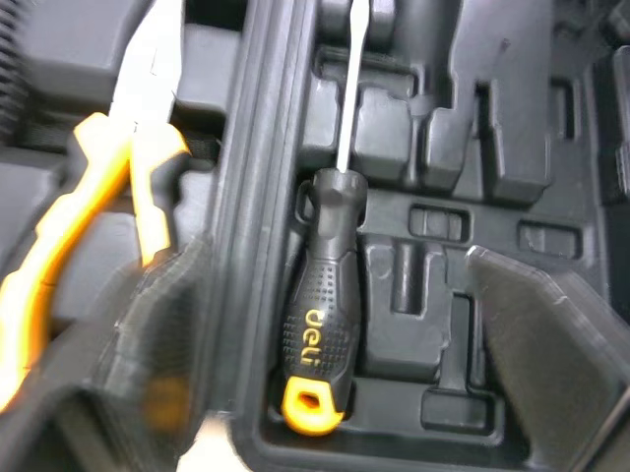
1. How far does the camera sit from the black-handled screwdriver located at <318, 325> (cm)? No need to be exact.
11 centimeters
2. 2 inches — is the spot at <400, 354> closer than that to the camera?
no
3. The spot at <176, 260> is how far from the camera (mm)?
78 millimeters
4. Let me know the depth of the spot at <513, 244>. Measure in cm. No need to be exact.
14 centimeters
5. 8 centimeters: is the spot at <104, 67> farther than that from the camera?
yes
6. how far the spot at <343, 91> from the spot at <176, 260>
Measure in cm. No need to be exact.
9 centimeters
